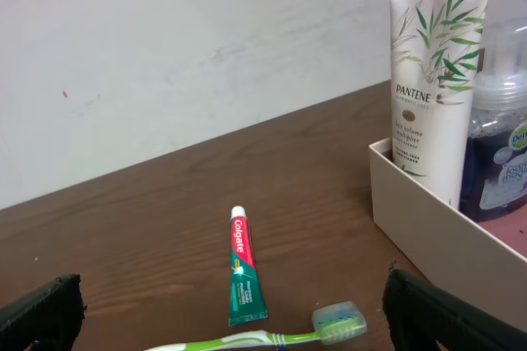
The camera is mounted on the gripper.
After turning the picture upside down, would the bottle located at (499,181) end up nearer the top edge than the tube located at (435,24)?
yes
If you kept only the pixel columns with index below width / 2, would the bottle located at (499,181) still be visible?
no
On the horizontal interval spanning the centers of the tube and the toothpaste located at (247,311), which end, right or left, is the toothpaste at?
left
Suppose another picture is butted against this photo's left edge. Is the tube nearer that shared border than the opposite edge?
no
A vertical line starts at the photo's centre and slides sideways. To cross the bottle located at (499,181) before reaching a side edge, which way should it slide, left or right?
right
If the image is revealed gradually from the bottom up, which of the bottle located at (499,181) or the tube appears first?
the bottle
